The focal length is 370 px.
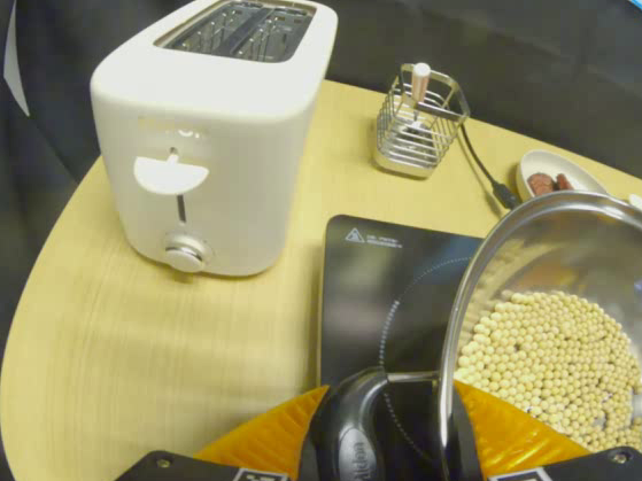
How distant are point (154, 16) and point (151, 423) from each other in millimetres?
542

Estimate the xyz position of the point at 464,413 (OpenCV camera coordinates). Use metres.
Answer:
(0.043, 0.065, 0.100)

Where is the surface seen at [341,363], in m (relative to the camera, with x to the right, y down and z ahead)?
(0.009, 0.081, 0.203)

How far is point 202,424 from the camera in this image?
20.3 centimetres

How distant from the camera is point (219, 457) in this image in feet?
0.277

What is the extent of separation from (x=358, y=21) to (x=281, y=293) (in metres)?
0.417

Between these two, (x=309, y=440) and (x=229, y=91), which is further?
(x=229, y=91)

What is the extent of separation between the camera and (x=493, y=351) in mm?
186

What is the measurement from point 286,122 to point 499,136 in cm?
49.2

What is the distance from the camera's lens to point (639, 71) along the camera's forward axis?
41.7 centimetres

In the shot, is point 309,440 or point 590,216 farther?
point 590,216

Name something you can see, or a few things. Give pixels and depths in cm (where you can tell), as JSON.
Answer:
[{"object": "counter", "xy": [144, 363], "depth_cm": 22.1}, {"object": "white toaster", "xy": [211, 133], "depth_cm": 15.8}, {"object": "wire basket", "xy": [418, 122]}, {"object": "black induction cooktop", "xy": [378, 277], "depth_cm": 24.8}, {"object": "steel pot", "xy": [596, 328], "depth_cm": 20.8}]

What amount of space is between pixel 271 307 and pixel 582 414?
0.234 metres

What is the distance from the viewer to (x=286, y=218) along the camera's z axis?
0.246m

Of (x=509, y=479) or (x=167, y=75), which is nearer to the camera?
(x=509, y=479)

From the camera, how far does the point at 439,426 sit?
98 millimetres

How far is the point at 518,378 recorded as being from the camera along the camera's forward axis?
177 millimetres

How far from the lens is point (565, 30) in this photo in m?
0.390
